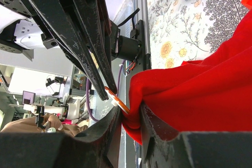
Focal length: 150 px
Straight-line range from the fingertips to the shirt at [219, 80]: 3 inches.
